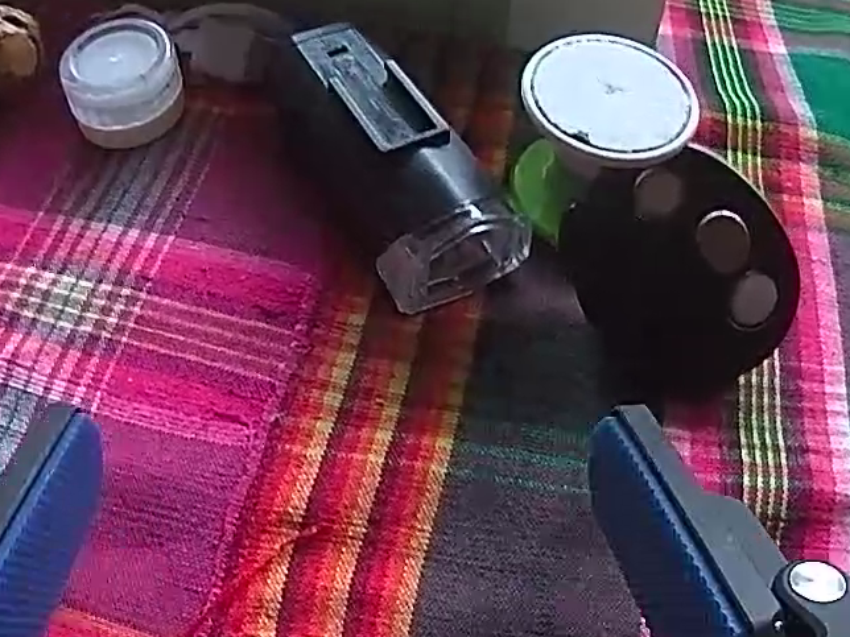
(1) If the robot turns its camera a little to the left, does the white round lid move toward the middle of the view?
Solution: no
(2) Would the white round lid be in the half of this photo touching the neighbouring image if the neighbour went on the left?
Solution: no
